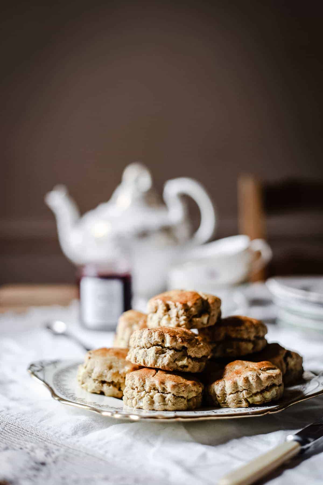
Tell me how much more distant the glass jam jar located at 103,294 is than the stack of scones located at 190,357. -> About 27.5 centimeters further away.
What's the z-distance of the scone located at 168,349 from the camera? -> Its depth is about 58.5 centimeters.
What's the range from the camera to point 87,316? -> It's about 87.0 centimeters away.
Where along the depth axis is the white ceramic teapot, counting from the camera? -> That's 101.0 centimeters.
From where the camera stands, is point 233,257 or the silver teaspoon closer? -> The silver teaspoon is closest.
